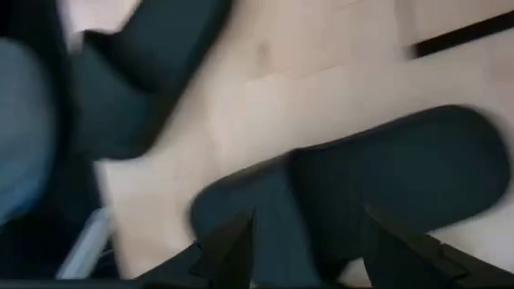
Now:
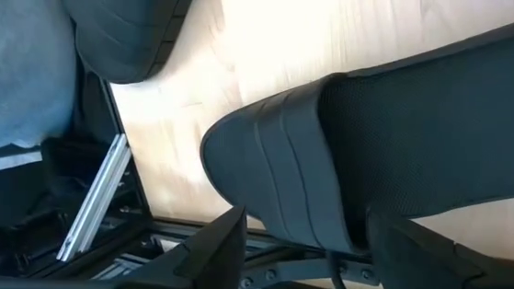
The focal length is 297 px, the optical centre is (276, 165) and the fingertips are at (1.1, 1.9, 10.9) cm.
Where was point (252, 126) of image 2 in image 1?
[233, 191]
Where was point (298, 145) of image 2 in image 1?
[271, 203]
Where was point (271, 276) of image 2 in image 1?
out of view
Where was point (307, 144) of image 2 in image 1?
[278, 201]
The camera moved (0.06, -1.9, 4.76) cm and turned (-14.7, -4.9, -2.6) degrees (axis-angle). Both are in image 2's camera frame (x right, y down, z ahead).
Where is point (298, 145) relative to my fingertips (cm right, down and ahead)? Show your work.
Match in image 1: (271, 203)
Lens distortion: small, but the shift is too small to rely on once the turn is undone
Estimated depth ≈ 17.1 cm
Right of the camera = (x − centre x) × depth ÷ focal length = (298 − 276) × 17.1 ÷ 297 = 1.3 cm
Down from the camera = (y − centre y) × depth ÷ focal length = (145 − 165) × 17.1 ÷ 297 = -1.2 cm
From the fingertips = (right, down, depth) − fingertips = (1.3, -1.2, 17.1) − (1.1, 1.9, 10.9) = (0.2, -3.1, 6.2) cm
Between the fingers? no
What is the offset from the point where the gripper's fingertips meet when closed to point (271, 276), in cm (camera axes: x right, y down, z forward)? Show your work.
Match in image 1: out of view, so can't triangulate
Estimated depth ≈ 23.1 cm
Right of the camera = (x − centre x) × depth ÷ focal length = (271 − 276) × 23.1 ÷ 297 = -0.4 cm
Down from the camera = (y − centre y) × depth ÷ focal length = (276 − 165) × 23.1 ÷ 297 = 8.6 cm
From the fingertips = (right, down, depth) − fingertips = (-0.4, 8.6, 23.1) − (1.1, 1.9, 10.9) = (-1.5, 6.7, 12.2) cm
Between the fingers? no
